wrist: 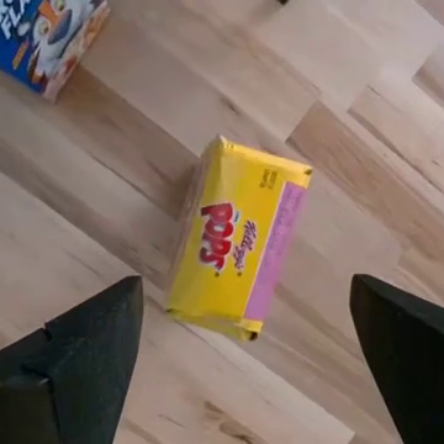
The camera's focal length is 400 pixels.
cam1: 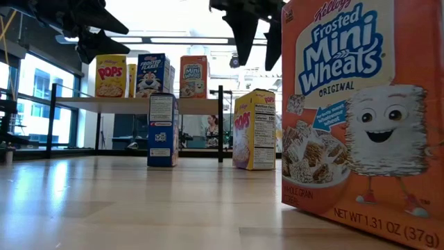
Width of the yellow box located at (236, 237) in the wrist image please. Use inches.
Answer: 1.6
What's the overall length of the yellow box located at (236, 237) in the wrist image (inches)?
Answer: 2.8
